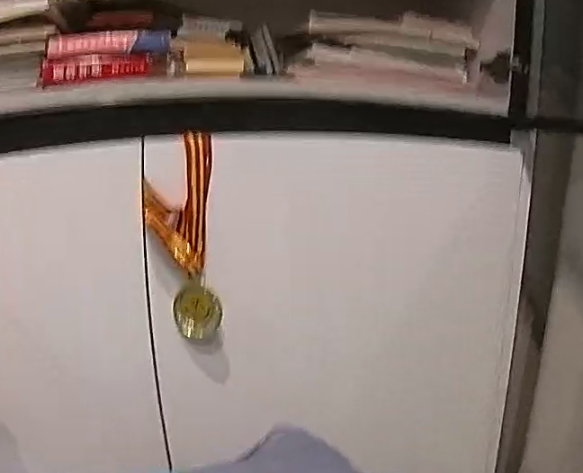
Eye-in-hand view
[request] What distance separates point 190,321 from the camera?
A. 64 centimetres
B. 91 centimetres
[reply] A
[request] How far does the camera sit from point 247,426?
A. 103 centimetres
B. 70 centimetres
C. 224 centimetres
D. 152 centimetres
[reply] B
[request] Q: distance between point 76,214 and point 247,426?
A. 9 centimetres
B. 4 centimetres
C. 18 centimetres
D. 35 centimetres
[reply] D
[request] What's the z-distance of point 58,361 from the camera?
A. 125 centimetres
B. 87 centimetres
C. 178 centimetres
D. 61 centimetres
[reply] D
[request] Depth estimate for point 290,224, please.
A. 124 centimetres
B. 67 centimetres
[reply] B
[request] Give me the depth of point 339,325.
A. 72 centimetres
B. 114 centimetres
C. 182 centimetres
[reply] A
